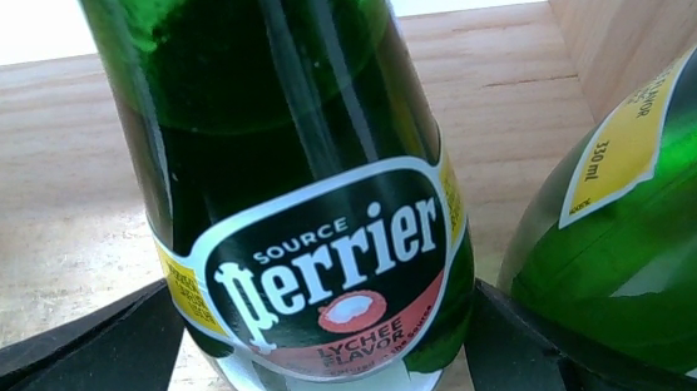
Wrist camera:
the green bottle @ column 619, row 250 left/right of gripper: right
